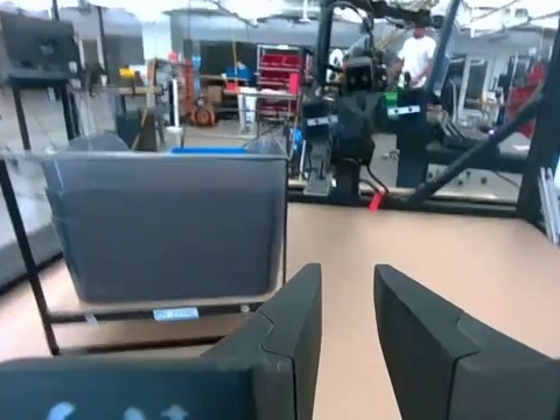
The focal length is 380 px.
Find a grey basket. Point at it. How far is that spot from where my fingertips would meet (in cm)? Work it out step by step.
Where the fingertips would meet: pixel (350, 279), depth ~ 11.0 cm
Grey basket: pixel (169, 219), depth ~ 30.7 cm
Ahead = object depth - fingertip depth = 30.7 - 11.0 = 19.7 cm
Right of the fingertips ~ -12.8 cm
Down from the fingertips ~ -1.4 cm
Straight-line distance = sqrt(ahead**2 + right**2 + down**2) = sqrt(19.7**2 + (-12.8)**2 + (-1.4)**2) = 23.5 cm
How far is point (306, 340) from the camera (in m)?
0.065
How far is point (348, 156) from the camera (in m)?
0.738
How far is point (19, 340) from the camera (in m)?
0.343
